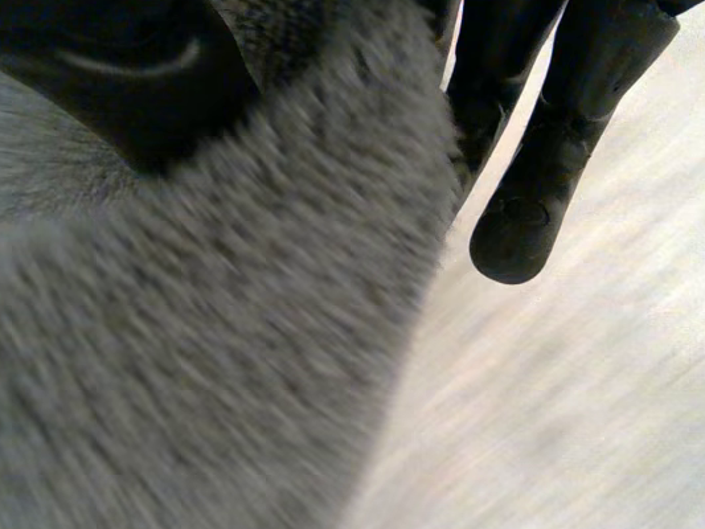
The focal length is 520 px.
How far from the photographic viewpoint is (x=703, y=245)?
52.4cm

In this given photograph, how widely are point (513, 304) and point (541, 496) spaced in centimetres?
19.3

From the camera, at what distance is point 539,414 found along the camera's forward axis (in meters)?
0.520

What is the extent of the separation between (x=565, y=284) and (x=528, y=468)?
0.192 m

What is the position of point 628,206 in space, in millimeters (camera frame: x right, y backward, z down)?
(294, -558, -61)

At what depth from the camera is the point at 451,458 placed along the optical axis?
53.2cm

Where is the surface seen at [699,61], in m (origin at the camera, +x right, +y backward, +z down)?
(0.384, -0.583, -0.225)

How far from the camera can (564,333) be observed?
0.537 meters

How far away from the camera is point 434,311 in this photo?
58.7 centimetres

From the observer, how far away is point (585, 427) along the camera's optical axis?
50.4 centimetres

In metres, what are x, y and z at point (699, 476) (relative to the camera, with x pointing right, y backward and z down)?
(0.313, -0.464, 0.192)

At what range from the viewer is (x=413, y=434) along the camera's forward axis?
21.69 inches

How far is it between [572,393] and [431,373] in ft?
0.465

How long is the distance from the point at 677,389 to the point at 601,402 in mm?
69

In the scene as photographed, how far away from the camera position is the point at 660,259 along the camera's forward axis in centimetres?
53.2

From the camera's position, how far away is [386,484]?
54.3 cm

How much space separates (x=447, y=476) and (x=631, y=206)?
0.344 metres

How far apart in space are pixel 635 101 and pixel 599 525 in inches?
17.76
